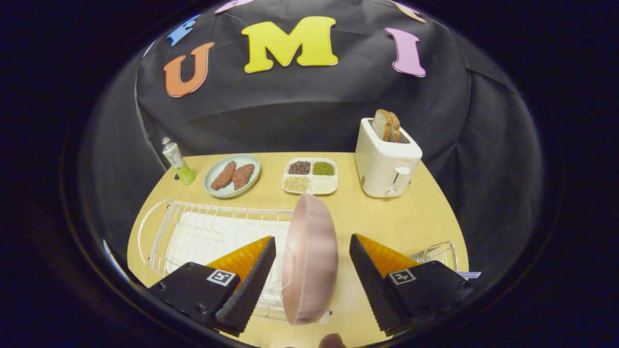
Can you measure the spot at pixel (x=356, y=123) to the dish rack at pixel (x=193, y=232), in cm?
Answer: About 72.1 cm.
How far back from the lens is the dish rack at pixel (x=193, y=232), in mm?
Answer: 303 mm from the camera.
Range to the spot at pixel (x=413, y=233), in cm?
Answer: Approximately 31.5 cm.
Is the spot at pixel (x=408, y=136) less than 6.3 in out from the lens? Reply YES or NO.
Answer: NO
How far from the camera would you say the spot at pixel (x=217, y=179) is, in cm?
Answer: Somewhere near 47.1 cm.
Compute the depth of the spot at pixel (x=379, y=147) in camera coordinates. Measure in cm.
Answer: About 32.0 cm.
